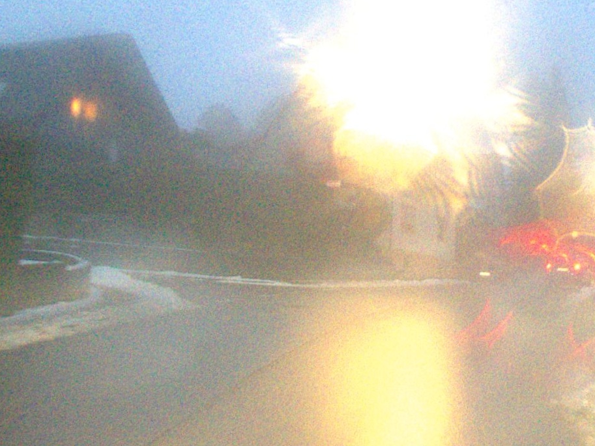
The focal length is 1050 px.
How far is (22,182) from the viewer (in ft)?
57.2

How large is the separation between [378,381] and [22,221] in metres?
8.00

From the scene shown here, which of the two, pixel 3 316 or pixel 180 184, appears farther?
pixel 180 184

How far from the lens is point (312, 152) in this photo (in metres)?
52.6

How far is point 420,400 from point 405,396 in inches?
7.4

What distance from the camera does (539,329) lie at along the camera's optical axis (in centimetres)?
1952

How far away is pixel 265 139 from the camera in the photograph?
53487mm

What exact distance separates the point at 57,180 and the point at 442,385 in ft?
96.3

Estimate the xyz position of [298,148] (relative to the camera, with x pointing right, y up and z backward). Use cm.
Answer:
(8, 354, -5297)

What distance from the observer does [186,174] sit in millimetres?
36754

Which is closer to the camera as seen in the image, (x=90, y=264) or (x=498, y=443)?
(x=498, y=443)

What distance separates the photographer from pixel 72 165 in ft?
127

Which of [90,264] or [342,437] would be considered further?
[90,264]

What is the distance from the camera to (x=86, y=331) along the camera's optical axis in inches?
656

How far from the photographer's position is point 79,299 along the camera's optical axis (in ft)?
68.4

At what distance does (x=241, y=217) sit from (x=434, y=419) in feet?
95.6

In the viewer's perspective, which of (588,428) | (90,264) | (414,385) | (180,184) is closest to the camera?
(588,428)

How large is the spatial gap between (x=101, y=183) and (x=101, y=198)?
0.57 meters

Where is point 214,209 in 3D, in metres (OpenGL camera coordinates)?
(-2.85, 0.42, -36.88)

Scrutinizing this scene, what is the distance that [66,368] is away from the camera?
12455 millimetres

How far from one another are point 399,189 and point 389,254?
3.11 metres

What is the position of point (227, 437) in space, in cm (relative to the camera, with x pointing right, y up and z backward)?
(-56, -164, -851)

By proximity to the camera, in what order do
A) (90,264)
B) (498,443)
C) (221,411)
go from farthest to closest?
1. (90,264)
2. (221,411)
3. (498,443)
